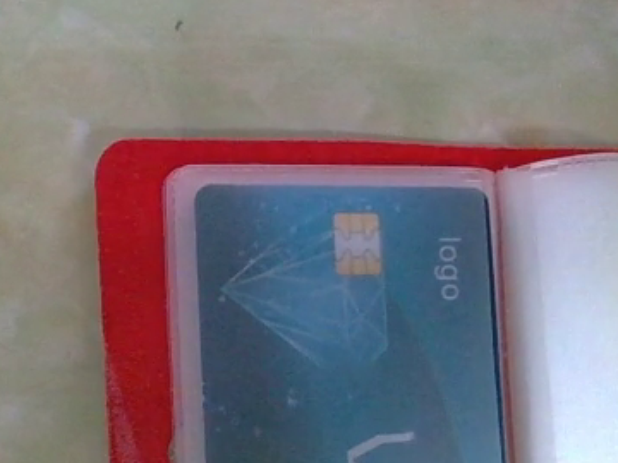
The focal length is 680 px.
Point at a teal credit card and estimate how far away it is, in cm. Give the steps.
Position in the image: (354, 436)
Opposite edges: (205, 444), (502, 428)
Size in pixels = √((502 − 205)² + (444 − 428)²) = 297 px
Physical size ≈ 5.4 cm
Depth = focal length × physical size ÷ size in pixels = 680 × 5.4 ÷ 297 = 12.4 cm
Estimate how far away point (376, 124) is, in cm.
13.3
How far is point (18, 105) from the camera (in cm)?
12.0
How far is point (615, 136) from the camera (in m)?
0.143
